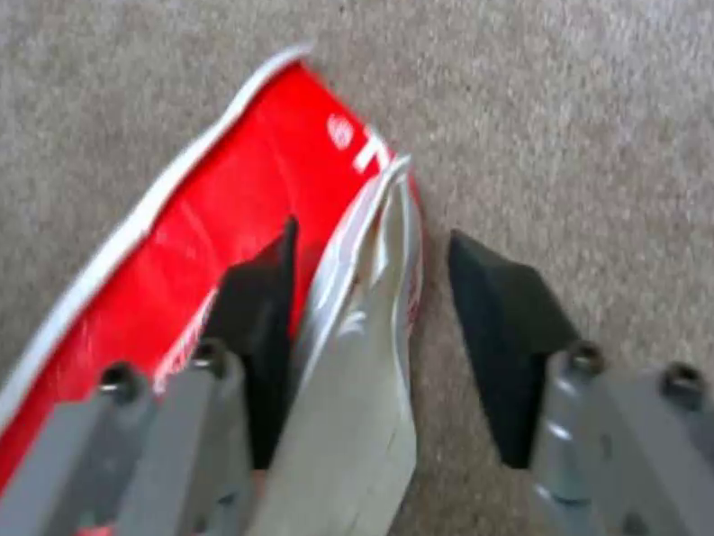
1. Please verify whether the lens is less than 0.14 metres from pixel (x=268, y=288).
Yes.
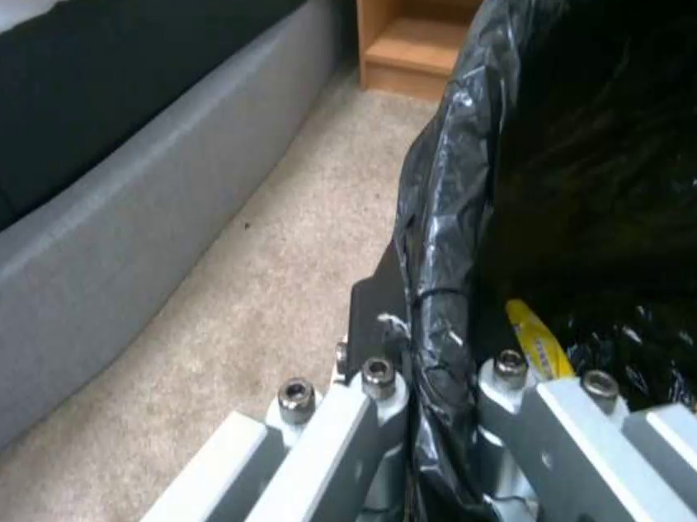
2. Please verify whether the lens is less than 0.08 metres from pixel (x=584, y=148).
No.
